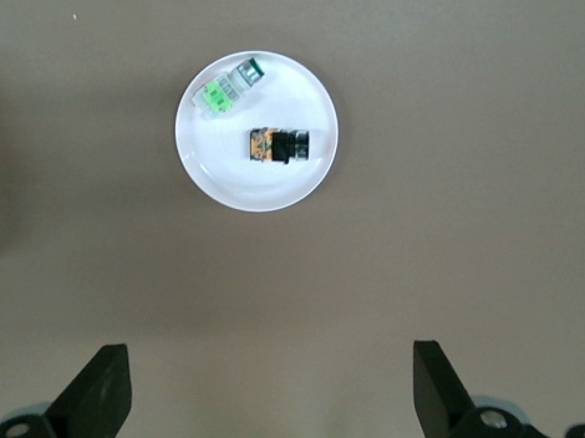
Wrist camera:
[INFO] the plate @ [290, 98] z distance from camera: 55.1 centimeters.
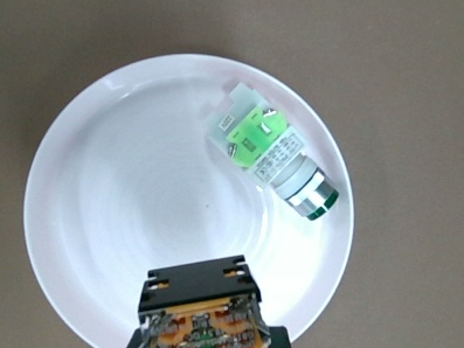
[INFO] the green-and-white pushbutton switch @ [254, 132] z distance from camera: 23.8 centimeters.
